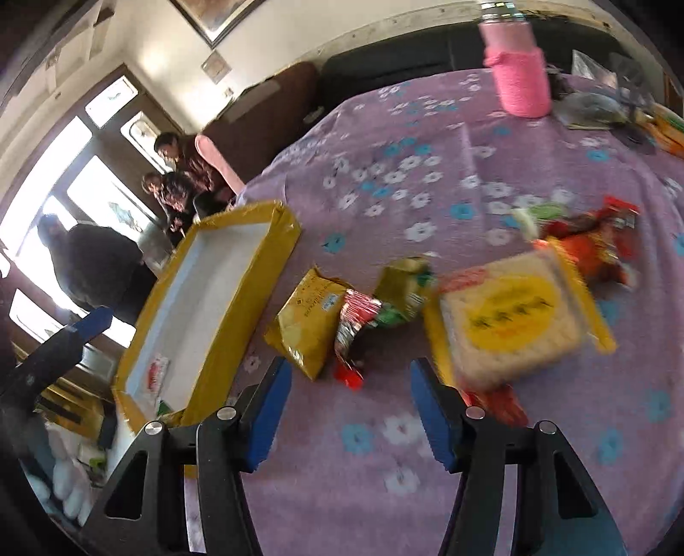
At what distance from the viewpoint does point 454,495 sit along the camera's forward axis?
0.106 meters

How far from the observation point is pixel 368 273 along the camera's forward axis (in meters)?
0.221

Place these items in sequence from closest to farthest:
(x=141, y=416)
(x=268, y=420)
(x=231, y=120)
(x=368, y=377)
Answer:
(x=268, y=420) < (x=368, y=377) < (x=141, y=416) < (x=231, y=120)

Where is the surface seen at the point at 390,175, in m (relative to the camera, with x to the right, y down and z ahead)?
(0.049, -0.137, 0.280)

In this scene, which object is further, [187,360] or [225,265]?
[225,265]

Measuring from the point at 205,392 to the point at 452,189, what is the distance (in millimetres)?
293

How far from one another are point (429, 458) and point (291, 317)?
137mm

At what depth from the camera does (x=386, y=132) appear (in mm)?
357

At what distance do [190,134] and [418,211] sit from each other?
1.905 meters

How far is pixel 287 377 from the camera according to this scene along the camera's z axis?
0.357 ft

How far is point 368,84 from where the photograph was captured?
1.132 metres

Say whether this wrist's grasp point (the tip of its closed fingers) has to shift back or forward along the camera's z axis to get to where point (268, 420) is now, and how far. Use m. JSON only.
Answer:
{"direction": "back", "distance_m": 0.046}

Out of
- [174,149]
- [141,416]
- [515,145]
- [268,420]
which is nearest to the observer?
[268,420]

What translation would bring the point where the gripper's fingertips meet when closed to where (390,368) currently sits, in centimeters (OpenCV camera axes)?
(2.7, 1.3, 4.0)

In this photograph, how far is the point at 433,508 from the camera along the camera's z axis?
0.107m

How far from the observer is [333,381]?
183 mm

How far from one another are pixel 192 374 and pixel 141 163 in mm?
3225

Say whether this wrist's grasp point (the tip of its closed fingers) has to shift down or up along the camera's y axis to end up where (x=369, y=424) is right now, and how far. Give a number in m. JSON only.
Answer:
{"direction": "down", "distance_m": 0.047}

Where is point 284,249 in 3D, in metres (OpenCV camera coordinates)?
(-0.069, -0.048, 0.275)

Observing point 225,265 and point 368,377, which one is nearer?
point 368,377

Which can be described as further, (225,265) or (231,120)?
(231,120)

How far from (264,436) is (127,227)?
3.394 meters

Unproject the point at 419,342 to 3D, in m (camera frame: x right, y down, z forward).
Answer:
(0.047, 0.032, 0.169)

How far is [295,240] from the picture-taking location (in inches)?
11.49

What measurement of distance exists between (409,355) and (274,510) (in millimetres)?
155

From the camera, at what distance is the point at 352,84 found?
1.169 meters

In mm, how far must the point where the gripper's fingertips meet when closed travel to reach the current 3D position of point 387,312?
41
